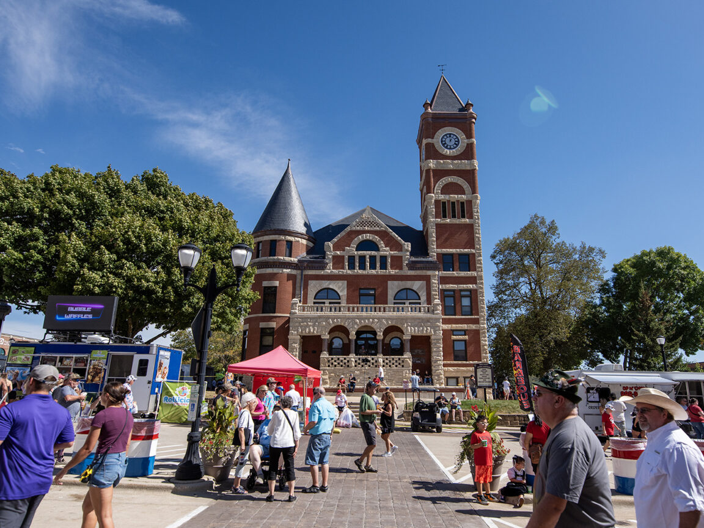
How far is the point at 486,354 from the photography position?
3433cm

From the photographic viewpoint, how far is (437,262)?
3624 cm

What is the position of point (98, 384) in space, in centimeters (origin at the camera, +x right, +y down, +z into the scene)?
(-613, 293, 1129)

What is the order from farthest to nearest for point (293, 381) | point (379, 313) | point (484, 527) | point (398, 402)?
point (379, 313)
point (398, 402)
point (293, 381)
point (484, 527)

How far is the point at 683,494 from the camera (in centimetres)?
308

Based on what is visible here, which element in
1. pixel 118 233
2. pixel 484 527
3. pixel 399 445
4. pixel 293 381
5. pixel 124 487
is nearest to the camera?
pixel 484 527

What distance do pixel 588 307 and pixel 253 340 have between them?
27.8 metres

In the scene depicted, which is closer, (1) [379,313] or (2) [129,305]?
(2) [129,305]

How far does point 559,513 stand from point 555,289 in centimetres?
3803

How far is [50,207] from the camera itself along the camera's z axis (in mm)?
24238

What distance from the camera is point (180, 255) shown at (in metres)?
9.31

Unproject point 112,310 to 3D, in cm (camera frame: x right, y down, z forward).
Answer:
(-1049, 203, 2041)

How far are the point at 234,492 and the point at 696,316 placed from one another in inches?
1662

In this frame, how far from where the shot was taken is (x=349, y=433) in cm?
1772

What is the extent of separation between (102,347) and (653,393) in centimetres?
1975

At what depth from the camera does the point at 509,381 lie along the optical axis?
133ft

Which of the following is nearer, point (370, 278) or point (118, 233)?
point (118, 233)

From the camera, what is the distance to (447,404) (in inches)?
935

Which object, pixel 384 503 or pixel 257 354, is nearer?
pixel 384 503

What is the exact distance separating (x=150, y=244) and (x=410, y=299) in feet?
63.3

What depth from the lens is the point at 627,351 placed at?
37.8m

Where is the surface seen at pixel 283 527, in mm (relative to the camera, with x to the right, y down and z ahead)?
(-888, 3412, 6017)

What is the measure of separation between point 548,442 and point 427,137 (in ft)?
129
